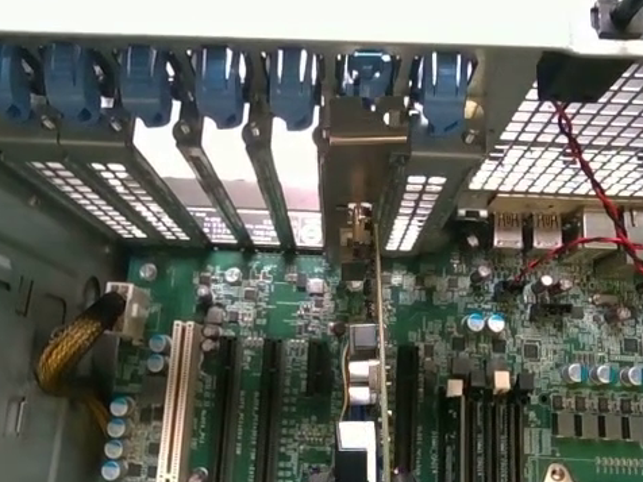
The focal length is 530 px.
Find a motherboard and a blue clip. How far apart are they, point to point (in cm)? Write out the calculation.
Motherboard: pixel (561, 405), depth ≈ 23.9 cm
Blue clip: pixel (219, 85), depth ≈ 13.9 cm
Difference across the image ≈ 17.2 cm
Depth difference = 23.9 - 13.9 = 10.0 cm
Total distance = √(difference across the image² + depth difference²) = √(17.2² + 10.0²) = 19.9 cm
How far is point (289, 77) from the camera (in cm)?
13.8
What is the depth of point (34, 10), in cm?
11.5
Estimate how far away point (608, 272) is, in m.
0.24
